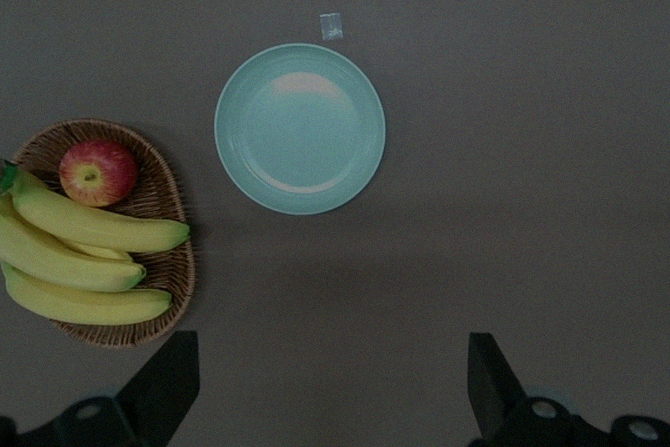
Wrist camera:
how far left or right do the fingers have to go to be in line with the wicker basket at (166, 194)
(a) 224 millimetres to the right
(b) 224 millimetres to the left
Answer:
(b) 224 millimetres to the left
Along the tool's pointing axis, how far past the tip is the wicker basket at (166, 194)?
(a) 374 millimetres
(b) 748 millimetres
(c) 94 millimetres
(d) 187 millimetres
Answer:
(a) 374 millimetres
